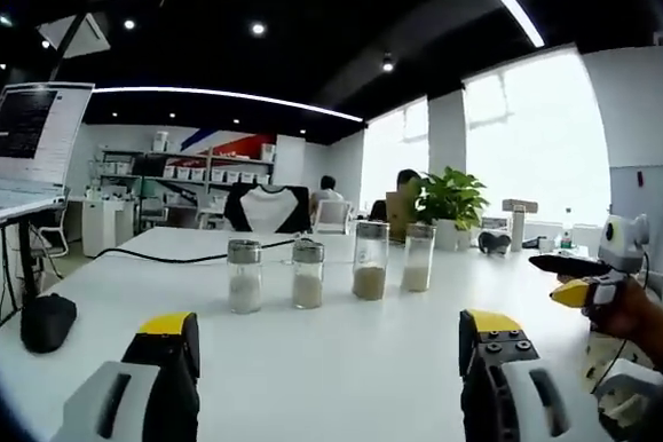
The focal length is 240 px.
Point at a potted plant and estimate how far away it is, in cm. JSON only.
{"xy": [451, 202], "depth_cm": 92.8}
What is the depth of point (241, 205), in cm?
122.8
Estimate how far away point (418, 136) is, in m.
3.301
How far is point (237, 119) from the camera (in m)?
4.879
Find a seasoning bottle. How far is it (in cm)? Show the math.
Location: (372, 234)
Edge pixels: (354, 259), (386, 262)
Size in pixels = √((386 − 354)² + (262 − 259)²) = 32 px
True size ≈ 5.0 cm
Depth = focal length × true size / size in pixels = 240 × 5.0 / 32 = 37.5 cm
